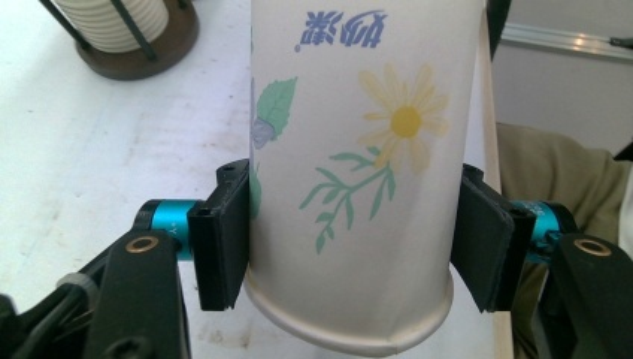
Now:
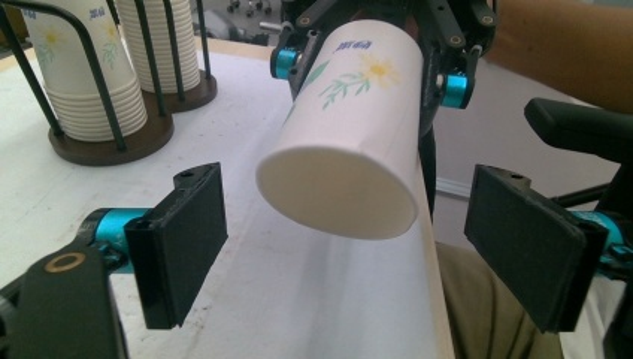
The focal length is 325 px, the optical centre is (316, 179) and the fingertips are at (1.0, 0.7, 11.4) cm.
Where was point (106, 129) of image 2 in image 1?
[130, 37]
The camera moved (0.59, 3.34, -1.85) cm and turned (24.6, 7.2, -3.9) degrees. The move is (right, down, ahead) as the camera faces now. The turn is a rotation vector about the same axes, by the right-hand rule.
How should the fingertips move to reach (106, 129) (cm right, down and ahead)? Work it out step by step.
Match in image 1: (130, 37)
Lens distortion: small
With the camera's turn undone = (130, 37) rotated by (-24.6, -7.2, 3.9) degrees = (98, 167)
Shift in y = 167 - 129 = 38 px
Pixels from centre = 167 - 179 = -12 px
Depth = (focal length * move down - pixels from centre * move ahead) / shift = (325 * 3.34 - (-12) * (-1.85)) / 38 = (1085.5 - 22.2) / 38 = 1063.3 / 38 = 28.0 cm
Right of the camera ~ -18.3 cm
Down from the camera ~ -4.4 cm
Offset = (right, down, depth) - fingertips = (-18.3, -4.4, 28.0) - (1.0, 0.7, 11.4) = (-19.3, -5.1, 16.6) cm
Is that point where the fingertips would close? no
